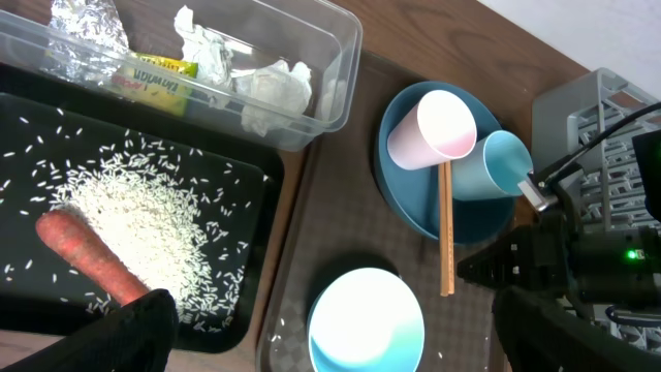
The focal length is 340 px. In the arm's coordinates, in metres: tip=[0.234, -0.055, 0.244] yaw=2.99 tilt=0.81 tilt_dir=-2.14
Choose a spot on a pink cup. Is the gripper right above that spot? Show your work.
Pink cup: pixel (432, 138)
Spot straight below the gripper: (227, 284)
Offset right in the picture ≈ 0.186 m
Offset up in the picture ≈ 0.149 m
Picture right, in the arm's axes = (cos(yaw), sin(yaw)) = (cos(2.99), sin(2.99)) = (-0.989, 0.151)
Picture up, in the arm's axes = (-sin(yaw), cos(yaw)) = (-0.151, -0.989)
Move = offset right · picture right + offset up · picture up = 0.186 · (-0.989, 0.151) + 0.149 · (-0.151, -0.989) = (-0.206, -0.119) m
Goal = tip + move = (0.234, -0.055) + (-0.206, -0.119) = (0.028, -0.174) m
Length of the move = √((-0.206)² + (-0.119)²) = 0.238 m
Lined up (within 0.02 m)? 0.238 ≥ 0.02, so no
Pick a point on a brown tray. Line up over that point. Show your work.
Brown tray: pixel (349, 234)
Spot straight below the gripper: (227, 284)
Offset right in the picture ≈ 0.127 m
Offset up in the picture ≈ 0.055 m
Picture right, in the arm's axes = (cos(yaw), sin(yaw)) = (cos(2.99), sin(2.99)) = (-0.989, 0.151)
Picture up, in the arm's axes = (-sin(yaw), cos(yaw)) = (-0.151, -0.989)
Move = offset right · picture right + offset up · picture up = 0.127 · (-0.989, 0.151) + 0.055 · (-0.151, -0.989) = (-0.134, -0.035) m
Goal = tip + move = (0.234, -0.055) + (-0.134, -0.035) = (0.100, -0.090) m
Length of the move = √((-0.134)² + (-0.035)²) = 0.138 m
Already lined up (within 0.02 m)? 0.138 ≥ 0.02, so no
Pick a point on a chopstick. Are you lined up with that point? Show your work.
Chopstick: pixel (446, 231)
Spot straight below the gripper: (227, 284)
Offset right in the picture ≈ 0.218 m
Offset up in the picture ≈ 0.056 m
Picture right, in the arm's axes = (cos(yaw), sin(yaw)) = (cos(2.99), sin(2.99)) = (-0.989, 0.151)
Picture up, in the arm's axes = (-sin(yaw), cos(yaw)) = (-0.151, -0.989)
Move = offset right · picture right + offset up · picture up = 0.218 · (-0.989, 0.151) + 0.056 · (-0.151, -0.989) = (-0.224, -0.022) m
Goal = tip + move = (0.234, -0.055) + (-0.224, -0.022) = (0.010, -0.077) m
Length of the move = √((-0.224)² + (-0.022)²) = 0.225 m
Lined up (within 0.02 m)? 0.225 ≥ 0.02, so no
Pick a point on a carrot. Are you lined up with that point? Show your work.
Carrot: pixel (69, 238)
Spot straight below the gripper: (227, 284)
Offset right in the picture ≈ -0.126 m
Offset up in the picture ≈ 0.035 m
Picture right, in the arm's axes = (cos(yaw), sin(yaw)) = (cos(2.99), sin(2.99)) = (-0.989, 0.151)
Picture up, in the arm's axes = (-sin(yaw), cos(yaw)) = (-0.151, -0.989)
Move = offset right · picture right + offset up · picture up = -0.126 · (-0.989, 0.151) + 0.035 · (-0.151, -0.989) = (0.119, -0.054) m
Goal = tip + move = (0.234, -0.055) + (0.119, -0.054) = (0.353, -0.109) m
Length of the move = √(0.119² + (-0.054)²) = 0.131 m
Lined up (within 0.02 m)? 0.131 ≥ 0.02, so no
